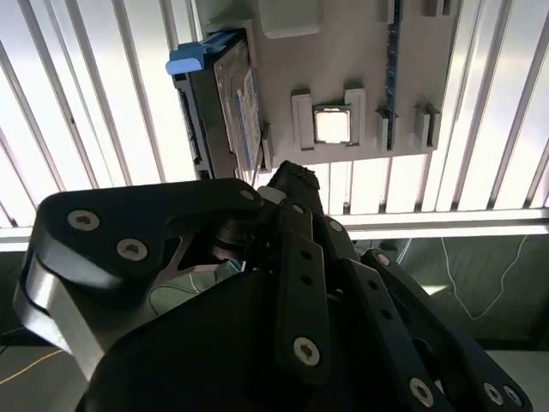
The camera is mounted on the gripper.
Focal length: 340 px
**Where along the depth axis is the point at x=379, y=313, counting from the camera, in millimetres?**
83 mm, roughly.

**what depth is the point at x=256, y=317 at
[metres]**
Maybe 0.075 m.

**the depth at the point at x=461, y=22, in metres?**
About 0.282 m.

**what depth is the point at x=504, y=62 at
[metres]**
Maybe 0.298 m.

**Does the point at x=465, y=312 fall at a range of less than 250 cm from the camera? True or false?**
True

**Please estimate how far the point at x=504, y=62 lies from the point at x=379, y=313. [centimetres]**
31.9 cm or so.

